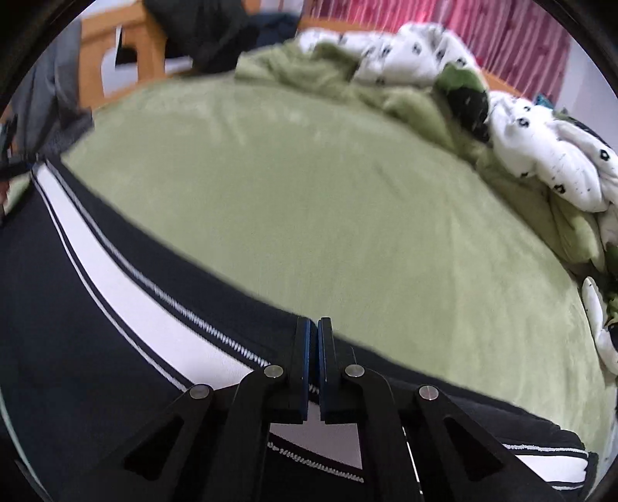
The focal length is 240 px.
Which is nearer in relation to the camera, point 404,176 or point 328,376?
point 328,376

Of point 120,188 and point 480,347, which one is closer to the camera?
point 480,347

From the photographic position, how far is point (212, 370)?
0.116 meters

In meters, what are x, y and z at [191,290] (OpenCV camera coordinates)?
(-0.078, 0.017, 0.137)

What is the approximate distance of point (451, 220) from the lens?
0.858 ft

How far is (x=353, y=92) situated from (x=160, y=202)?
1.685ft

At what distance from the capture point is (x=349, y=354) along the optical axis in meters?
0.092

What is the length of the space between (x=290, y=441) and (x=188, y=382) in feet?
0.211

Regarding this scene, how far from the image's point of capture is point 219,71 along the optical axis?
624 millimetres

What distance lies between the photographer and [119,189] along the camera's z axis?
0.207m

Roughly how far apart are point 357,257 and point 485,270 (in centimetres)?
16.3

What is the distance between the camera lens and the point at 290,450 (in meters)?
0.094

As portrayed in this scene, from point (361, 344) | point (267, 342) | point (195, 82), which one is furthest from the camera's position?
point (195, 82)

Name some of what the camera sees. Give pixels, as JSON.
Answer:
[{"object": "rumpled white flower-print quilt", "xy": [540, 155]}]

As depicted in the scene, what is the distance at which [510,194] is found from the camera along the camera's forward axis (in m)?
0.345

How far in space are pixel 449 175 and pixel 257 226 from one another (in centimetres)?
33.9

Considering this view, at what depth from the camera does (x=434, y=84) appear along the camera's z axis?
14.85 inches

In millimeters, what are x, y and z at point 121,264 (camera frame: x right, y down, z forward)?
(-147, 0, 138)
